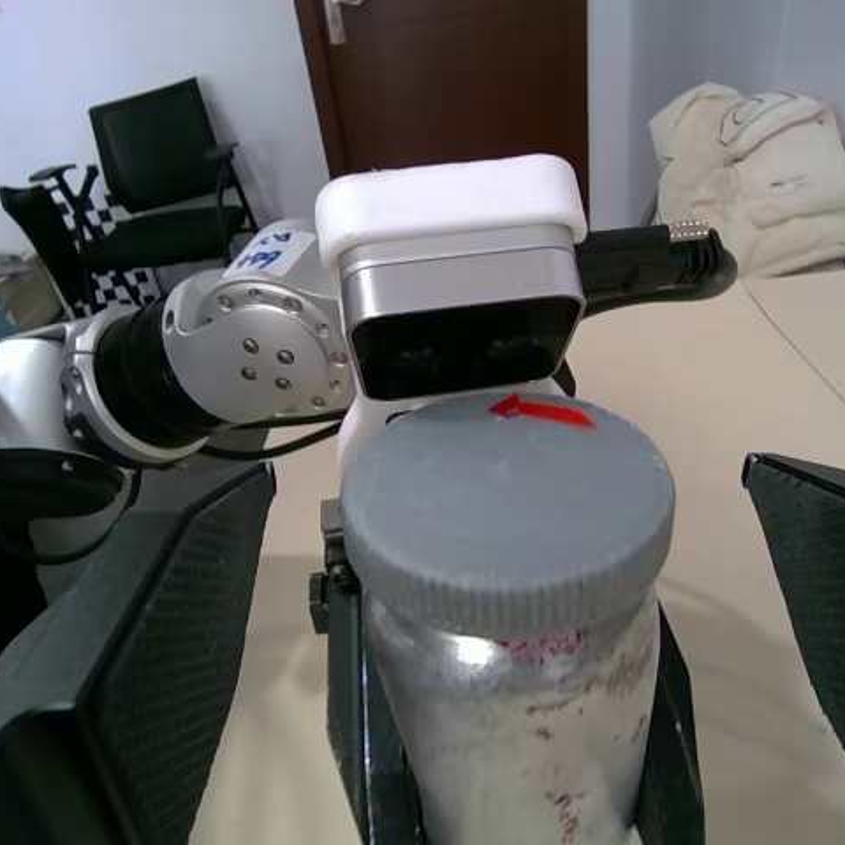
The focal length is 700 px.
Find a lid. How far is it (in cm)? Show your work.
Location: (502, 514)
Edge pixels: (342, 516), (671, 516)
Size in pixels = 671 - 342 = 329 px
True size: about 3.9 cm
Depth = focal length * true size / size in pixels = 700 * 3.9 / 329 = 8.3 cm
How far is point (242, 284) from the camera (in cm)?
22.0
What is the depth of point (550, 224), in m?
0.11
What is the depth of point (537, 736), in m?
0.08
